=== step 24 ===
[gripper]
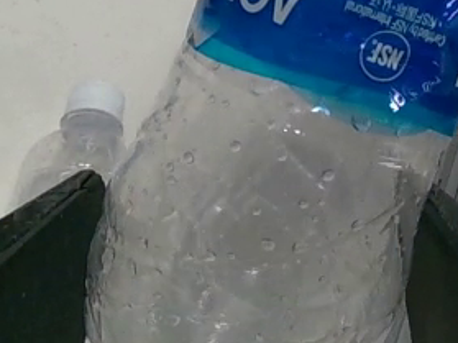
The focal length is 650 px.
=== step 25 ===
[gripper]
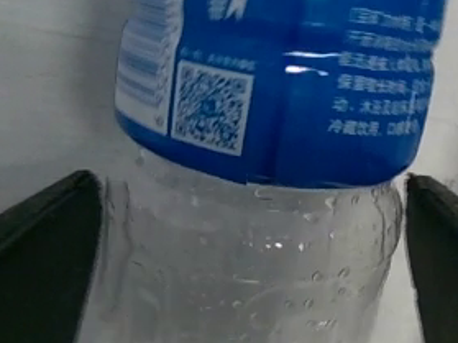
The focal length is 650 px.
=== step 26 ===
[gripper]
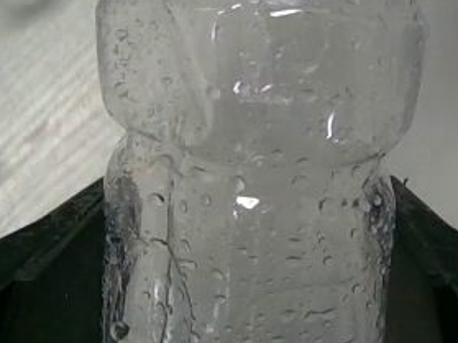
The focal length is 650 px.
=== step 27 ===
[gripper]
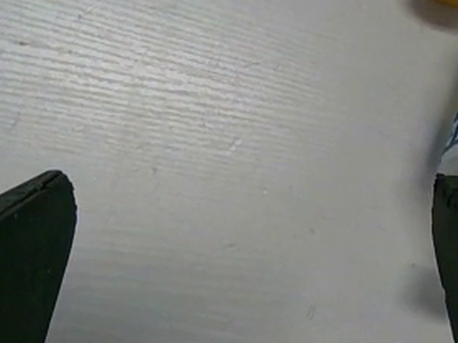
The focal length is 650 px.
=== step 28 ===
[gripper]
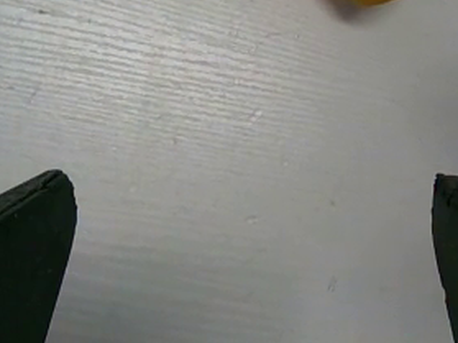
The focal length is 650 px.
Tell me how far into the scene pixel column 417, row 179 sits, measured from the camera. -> About 30.9 cm.
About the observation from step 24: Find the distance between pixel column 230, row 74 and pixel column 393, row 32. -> About 2.9 cm.
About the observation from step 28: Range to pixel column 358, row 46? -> About 30.1 cm.
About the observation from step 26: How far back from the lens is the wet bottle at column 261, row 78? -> About 11.1 cm.
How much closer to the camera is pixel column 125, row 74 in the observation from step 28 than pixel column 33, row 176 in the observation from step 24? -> 8.3 cm.
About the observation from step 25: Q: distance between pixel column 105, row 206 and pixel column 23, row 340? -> About 5.0 cm.
